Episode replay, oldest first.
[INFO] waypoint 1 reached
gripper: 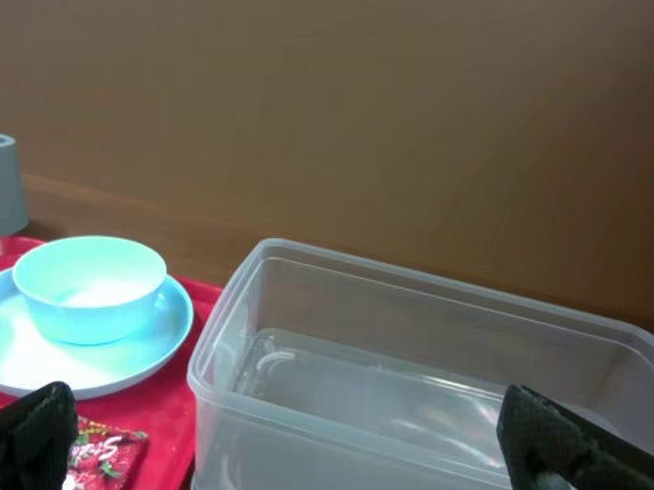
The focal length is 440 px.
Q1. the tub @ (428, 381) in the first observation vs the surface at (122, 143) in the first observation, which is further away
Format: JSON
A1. {"answer": "surface at (122, 143) in the first observation"}

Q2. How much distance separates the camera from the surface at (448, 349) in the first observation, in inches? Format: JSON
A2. {"answer_in": 14.9}

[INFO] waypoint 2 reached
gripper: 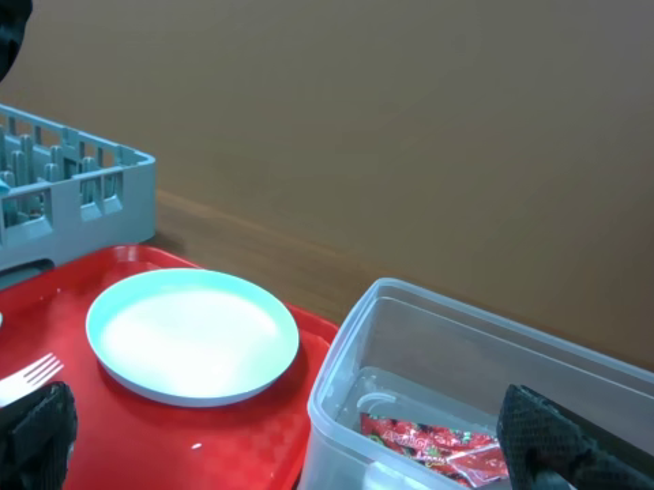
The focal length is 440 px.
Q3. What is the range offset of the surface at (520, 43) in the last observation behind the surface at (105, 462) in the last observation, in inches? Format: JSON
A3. {"answer_in": 8.9}

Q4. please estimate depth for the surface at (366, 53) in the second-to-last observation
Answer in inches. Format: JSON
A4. {"answer_in": 20.4}

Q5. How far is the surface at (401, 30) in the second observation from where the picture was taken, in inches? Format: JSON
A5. {"answer_in": 20.7}

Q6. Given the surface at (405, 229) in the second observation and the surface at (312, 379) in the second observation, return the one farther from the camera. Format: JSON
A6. {"answer": "surface at (405, 229) in the second observation"}

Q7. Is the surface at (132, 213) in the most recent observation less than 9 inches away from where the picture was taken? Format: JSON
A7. {"answer": false}

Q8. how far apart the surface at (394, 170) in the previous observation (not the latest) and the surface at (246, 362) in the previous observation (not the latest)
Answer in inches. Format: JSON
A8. {"answer_in": 12.8}

